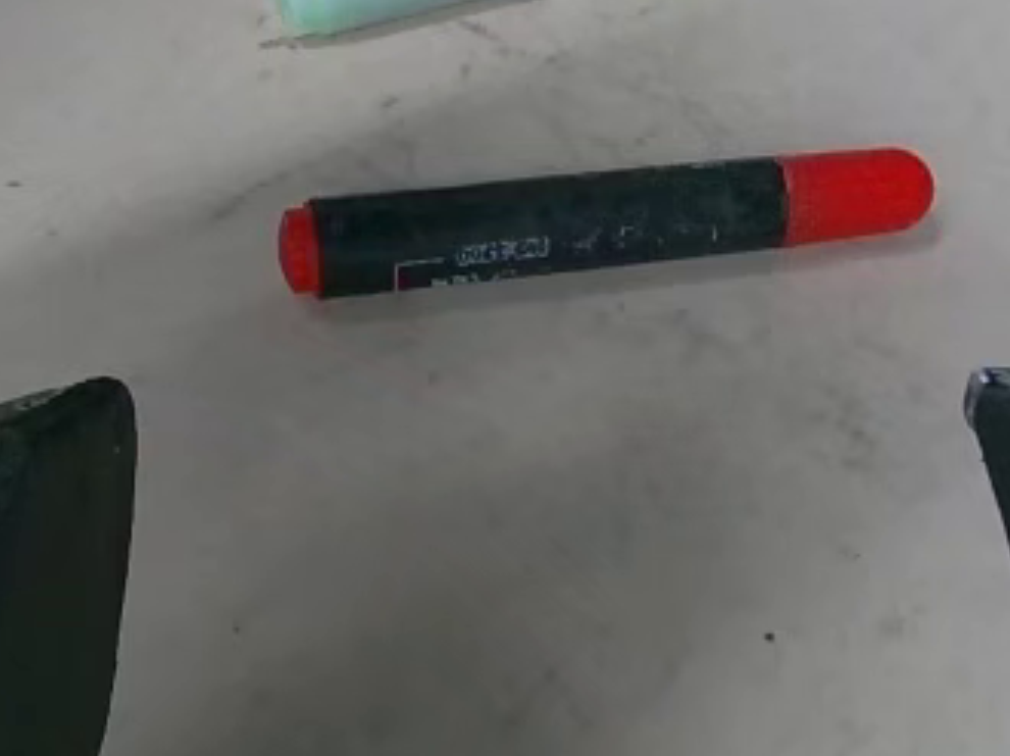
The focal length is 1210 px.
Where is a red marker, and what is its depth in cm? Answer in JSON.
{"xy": [589, 221], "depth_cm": 21.1}
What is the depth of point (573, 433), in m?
0.193
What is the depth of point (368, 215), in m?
0.208
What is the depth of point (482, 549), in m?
0.179
